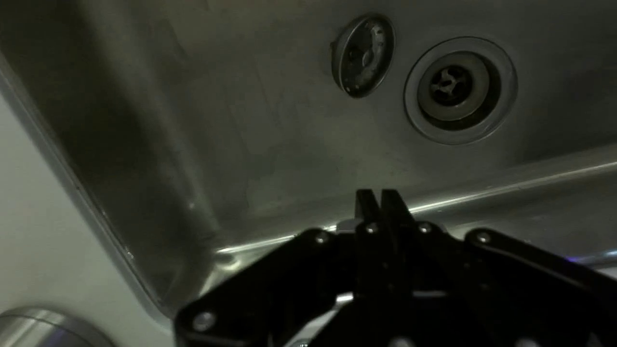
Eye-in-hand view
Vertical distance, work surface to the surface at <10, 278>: 0.0 inches
